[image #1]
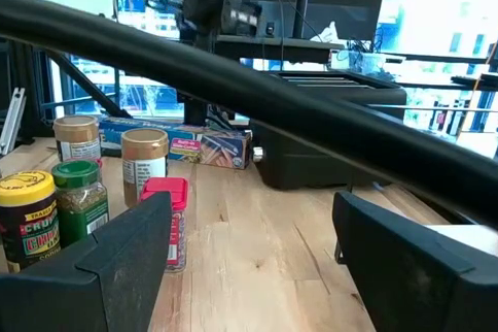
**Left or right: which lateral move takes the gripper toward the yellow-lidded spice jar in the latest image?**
left

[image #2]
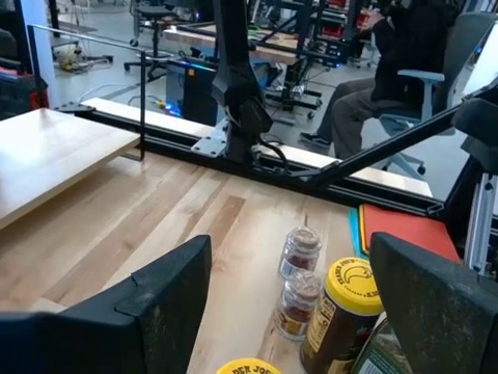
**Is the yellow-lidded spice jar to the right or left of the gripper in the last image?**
right

